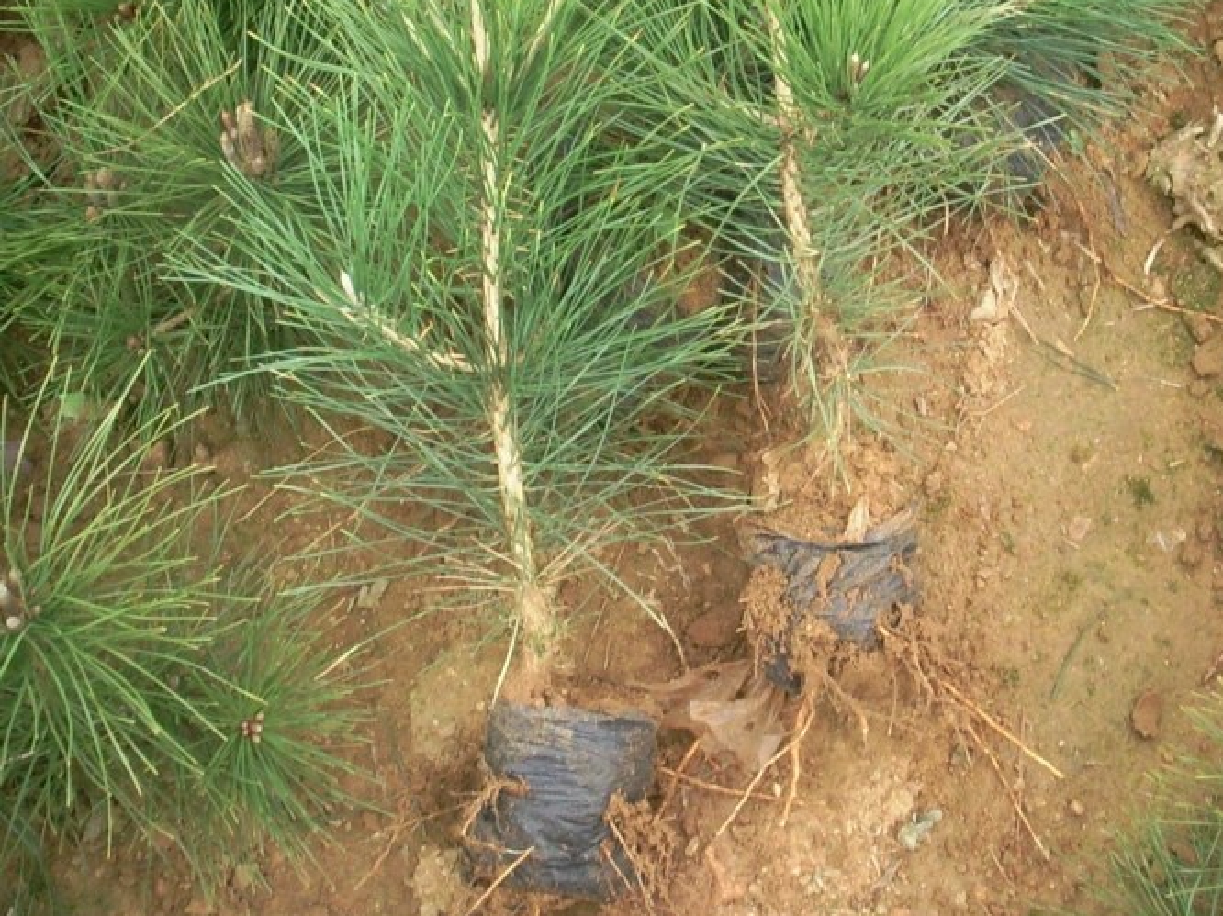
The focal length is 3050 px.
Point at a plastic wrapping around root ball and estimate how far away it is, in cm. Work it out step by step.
Position in the image: (561, 799)
Edge pixels: (538, 891), (583, 709)
Span in the image = sqrt((583 - 538)^2 + (891 - 709)^2) = 187 px
Actual span ≈ 8.7 cm
Distance from the camera = focal length * actual span / span in the image = 3050 * 8.7 / 187 = 141.9 cm
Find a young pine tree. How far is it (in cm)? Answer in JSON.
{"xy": [474, 195], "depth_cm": 131.0}
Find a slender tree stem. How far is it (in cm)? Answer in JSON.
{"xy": [494, 349], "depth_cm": 133.5}
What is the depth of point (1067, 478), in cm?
155.0
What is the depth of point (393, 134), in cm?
129.6
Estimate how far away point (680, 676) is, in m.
1.483
